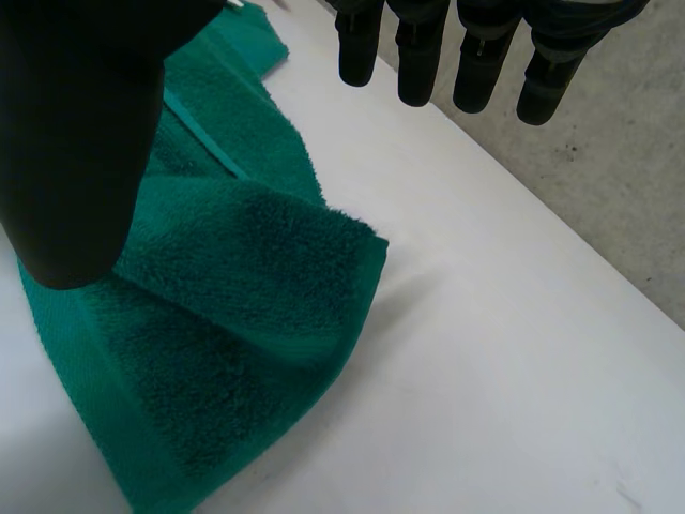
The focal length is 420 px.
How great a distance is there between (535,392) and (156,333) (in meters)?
0.233

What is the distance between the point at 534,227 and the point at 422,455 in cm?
37.8

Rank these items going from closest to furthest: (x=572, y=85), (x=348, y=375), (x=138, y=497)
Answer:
(x=138, y=497), (x=348, y=375), (x=572, y=85)

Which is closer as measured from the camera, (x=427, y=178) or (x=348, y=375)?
(x=348, y=375)

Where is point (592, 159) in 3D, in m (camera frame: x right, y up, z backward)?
(0.332, 0.124, -0.548)

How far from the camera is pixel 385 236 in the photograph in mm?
308

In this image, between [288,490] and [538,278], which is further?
[538,278]

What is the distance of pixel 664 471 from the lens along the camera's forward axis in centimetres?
28.5

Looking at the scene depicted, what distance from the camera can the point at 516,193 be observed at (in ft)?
1.821

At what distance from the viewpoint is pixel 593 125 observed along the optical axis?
0.538 meters

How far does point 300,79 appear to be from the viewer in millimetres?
430

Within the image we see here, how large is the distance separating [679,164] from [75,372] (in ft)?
2.054

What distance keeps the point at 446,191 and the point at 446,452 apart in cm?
28.2

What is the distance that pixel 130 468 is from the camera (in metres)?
0.137

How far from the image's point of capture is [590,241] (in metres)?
0.573

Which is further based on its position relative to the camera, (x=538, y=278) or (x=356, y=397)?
(x=538, y=278)

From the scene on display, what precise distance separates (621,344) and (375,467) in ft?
1.087

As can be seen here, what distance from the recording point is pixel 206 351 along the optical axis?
0.565ft

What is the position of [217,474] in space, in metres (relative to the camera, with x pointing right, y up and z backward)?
(-0.042, -0.077, -0.146)

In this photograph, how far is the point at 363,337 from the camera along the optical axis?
0.745 ft

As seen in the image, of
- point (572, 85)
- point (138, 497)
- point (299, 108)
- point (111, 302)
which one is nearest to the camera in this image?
point (138, 497)

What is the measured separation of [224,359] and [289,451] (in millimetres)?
45

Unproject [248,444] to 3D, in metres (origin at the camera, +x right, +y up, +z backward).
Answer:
(-0.034, -0.072, -0.157)
